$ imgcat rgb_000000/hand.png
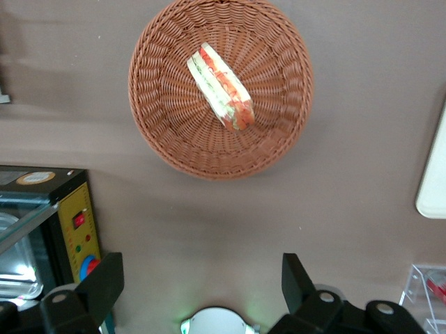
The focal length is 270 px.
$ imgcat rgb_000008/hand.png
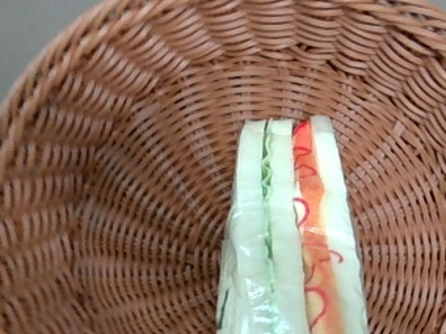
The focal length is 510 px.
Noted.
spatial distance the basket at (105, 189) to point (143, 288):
6.1 cm
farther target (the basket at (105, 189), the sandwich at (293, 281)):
the basket
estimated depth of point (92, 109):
27.3 cm
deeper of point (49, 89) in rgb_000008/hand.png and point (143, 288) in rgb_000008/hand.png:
point (143, 288) in rgb_000008/hand.png
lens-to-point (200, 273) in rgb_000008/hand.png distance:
28.7 cm
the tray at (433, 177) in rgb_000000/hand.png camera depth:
50.6 cm
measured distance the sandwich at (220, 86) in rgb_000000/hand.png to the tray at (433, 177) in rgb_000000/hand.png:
43.7 cm
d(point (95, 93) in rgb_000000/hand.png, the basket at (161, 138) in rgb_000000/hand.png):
15.6 cm
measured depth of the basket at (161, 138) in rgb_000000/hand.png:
48.0 cm
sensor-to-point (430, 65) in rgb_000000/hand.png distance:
44.1 cm
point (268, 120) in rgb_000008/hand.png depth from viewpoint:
27.2 cm
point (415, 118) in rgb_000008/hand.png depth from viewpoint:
26.8 cm
